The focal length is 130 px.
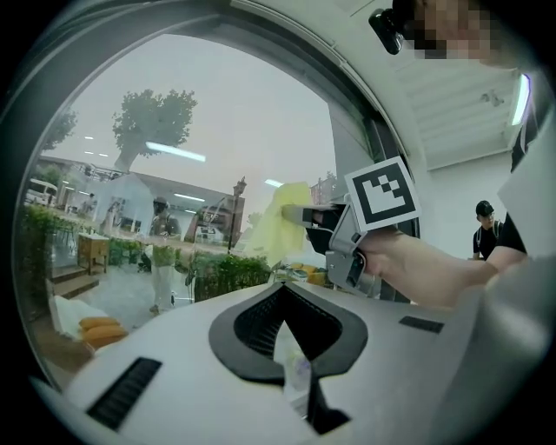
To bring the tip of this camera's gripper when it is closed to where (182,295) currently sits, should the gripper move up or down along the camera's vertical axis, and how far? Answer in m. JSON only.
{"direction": "down", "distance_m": 0.246}

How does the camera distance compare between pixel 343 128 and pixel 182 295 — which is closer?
pixel 182 295

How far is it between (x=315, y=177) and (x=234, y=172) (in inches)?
17.98

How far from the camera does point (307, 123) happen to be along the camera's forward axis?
753 millimetres

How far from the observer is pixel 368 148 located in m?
1.001

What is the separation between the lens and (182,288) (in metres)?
0.416

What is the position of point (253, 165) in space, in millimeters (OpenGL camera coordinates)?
(-118, 256, -584)

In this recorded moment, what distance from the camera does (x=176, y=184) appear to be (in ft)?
1.421

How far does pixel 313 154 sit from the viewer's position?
74.6 centimetres

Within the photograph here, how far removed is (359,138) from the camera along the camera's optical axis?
99.8 cm

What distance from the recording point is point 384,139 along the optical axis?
34.42 inches

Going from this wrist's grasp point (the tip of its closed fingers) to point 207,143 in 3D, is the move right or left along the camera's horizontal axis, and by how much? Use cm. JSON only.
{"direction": "left", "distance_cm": 32.7}

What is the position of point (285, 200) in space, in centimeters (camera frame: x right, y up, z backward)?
(1.2, 3.3, -21.9)

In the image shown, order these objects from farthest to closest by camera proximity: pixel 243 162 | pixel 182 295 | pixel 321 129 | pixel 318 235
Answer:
pixel 321 129, pixel 243 162, pixel 182 295, pixel 318 235

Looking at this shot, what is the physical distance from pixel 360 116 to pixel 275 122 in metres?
1.107

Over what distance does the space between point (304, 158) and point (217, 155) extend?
470 millimetres

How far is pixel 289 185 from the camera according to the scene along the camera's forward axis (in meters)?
0.222

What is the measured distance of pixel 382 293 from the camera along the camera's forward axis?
0.698 m

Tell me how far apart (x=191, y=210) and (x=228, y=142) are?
35.8 centimetres

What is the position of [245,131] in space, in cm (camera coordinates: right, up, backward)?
(-16.6, 44.6, -57.9)

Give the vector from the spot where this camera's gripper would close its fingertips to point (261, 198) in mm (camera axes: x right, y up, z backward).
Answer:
(-86, 150, -473)

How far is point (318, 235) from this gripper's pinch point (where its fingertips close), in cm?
9.6

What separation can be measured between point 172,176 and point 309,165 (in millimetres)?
689

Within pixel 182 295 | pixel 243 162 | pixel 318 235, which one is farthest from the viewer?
pixel 243 162

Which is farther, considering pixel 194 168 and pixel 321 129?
pixel 321 129

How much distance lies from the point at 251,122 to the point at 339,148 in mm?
662

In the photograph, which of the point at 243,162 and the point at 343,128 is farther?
the point at 343,128
